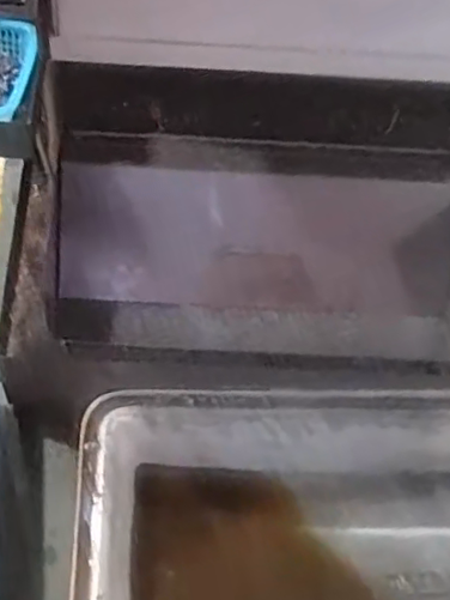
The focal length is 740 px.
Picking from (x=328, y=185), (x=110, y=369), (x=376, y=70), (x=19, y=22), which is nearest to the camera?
(x=19, y=22)

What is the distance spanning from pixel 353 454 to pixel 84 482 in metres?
0.48

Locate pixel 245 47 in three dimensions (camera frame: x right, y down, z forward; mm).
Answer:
(25, -308, 878)

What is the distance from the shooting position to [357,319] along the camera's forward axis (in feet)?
3.54

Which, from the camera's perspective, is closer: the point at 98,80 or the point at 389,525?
the point at 98,80

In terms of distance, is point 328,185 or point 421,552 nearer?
point 328,185

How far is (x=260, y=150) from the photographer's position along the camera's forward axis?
40.24 inches

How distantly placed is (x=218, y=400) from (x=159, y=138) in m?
0.49

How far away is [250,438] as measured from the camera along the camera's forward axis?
52.20 inches

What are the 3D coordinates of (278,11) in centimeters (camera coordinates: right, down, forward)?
(6.0, -32.8, 82.0)

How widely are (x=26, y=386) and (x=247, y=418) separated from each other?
1.240 feet

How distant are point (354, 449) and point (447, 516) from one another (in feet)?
0.64

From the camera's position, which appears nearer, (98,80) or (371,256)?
(98,80)

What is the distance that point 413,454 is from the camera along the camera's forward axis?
137.5cm

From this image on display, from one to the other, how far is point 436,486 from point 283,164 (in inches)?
27.60

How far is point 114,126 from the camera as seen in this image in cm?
101.1

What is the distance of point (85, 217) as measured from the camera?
1016mm

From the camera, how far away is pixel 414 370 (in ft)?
4.13

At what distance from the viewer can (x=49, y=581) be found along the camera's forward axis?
1298 mm

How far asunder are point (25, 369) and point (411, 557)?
739 mm

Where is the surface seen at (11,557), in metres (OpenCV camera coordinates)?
(-0.386, 0.458, 1.338)

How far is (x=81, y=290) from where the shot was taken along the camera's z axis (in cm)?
105.0

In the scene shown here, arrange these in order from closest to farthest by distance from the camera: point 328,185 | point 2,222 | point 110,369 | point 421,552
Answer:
point 328,185
point 110,369
point 421,552
point 2,222
